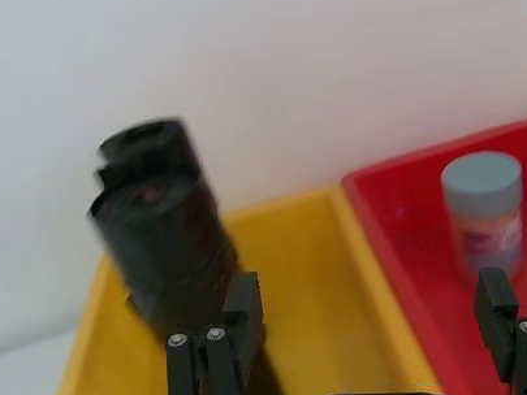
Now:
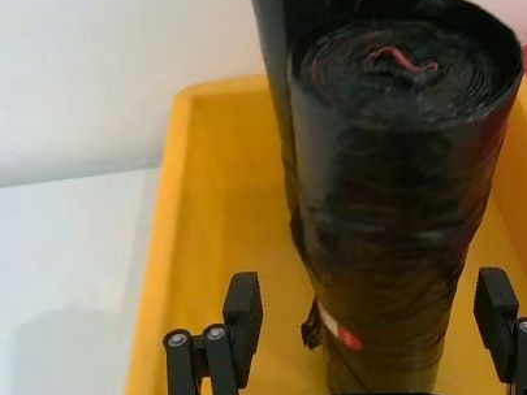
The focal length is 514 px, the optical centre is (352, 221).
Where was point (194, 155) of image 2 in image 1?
[113, 296]
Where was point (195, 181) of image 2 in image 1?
[115, 314]
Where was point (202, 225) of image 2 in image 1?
[122, 346]
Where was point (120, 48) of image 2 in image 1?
[61, 236]
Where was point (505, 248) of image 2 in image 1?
[360, 321]
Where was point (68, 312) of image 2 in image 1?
out of view
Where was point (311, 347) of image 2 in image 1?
out of view
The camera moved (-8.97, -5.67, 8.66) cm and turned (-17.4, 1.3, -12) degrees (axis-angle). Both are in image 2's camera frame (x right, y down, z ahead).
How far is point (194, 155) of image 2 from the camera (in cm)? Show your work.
Match in image 1: (113, 296)
Lens distortion: small
With the camera's turn undone = (113, 296) rotated by (17.4, -1.3, 12) degrees = (100, 85)
Shift in x = 100 − 194 = -94 px
Pixels from centre = 100 − 352 = -252 px
Depth = (focal length × move right − pixels from centre × move ahead) / shift = (514 × (-8.97) − (-252) × 8.66) / (-94) = (-4610.58 − (-2182.32)) / (-94) = -2428.26 / (-94) = 25.8 cm
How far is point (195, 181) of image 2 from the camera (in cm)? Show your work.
Match in image 1: (115, 314)
Lens distortion: small
With the camera's turn undone = (115, 314) rotated by (17.4, -1.3, 12) degrees = (101, 104)
Shift in x = 101 − 195 = -94 px
Pixels from centre = 101 − 352 = -251 px
Depth = (focal length × move right − pixels from centre × move ahead) / shift = (514 × (-8.97) − (-251) × 8.66) / (-94) = (-4610.58 − (-2173.66)) / (-94) = -2436.92 / (-94) = 25.9 cm
